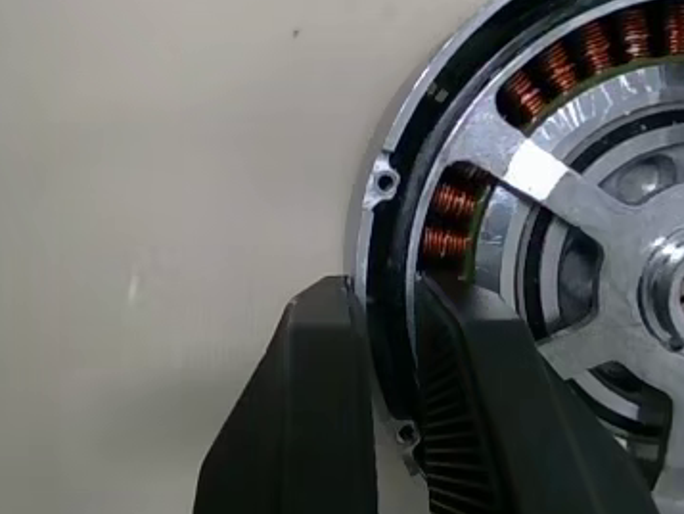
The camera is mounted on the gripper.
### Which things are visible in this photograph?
A round metal motor-like part with copper windings, a pair of black gripper fingers and a plain pale surface are visible.

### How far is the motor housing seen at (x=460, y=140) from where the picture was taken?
The motor housing seen at (x=460, y=140) has a depth from the camera of 107 millimetres.

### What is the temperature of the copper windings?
The temperature of the copper windings cannot be determined from this photograph.

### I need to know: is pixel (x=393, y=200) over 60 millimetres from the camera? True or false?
True.

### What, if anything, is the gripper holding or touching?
The gripper's fingers are positioned on either side of the rim of a round metal part with copper coils, and appear to be gripping it.

